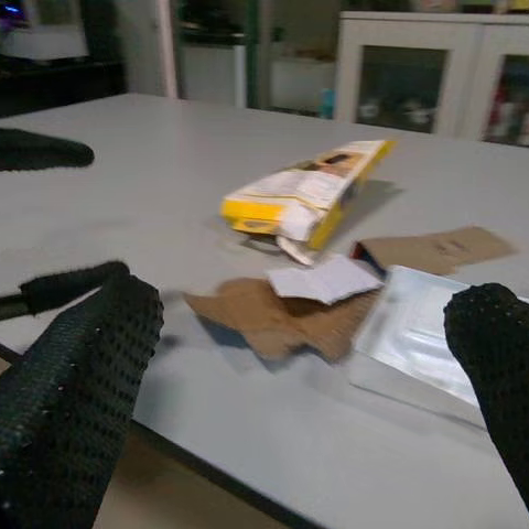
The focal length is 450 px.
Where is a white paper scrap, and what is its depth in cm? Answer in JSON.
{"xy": [326, 279], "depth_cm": 32.7}
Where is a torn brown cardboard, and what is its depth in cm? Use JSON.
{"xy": [279, 313], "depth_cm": 30.4}
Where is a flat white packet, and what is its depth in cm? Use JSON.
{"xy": [427, 347], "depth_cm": 25.0}
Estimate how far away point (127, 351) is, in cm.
8.0
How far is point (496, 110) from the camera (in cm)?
112.3
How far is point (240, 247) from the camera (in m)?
0.404
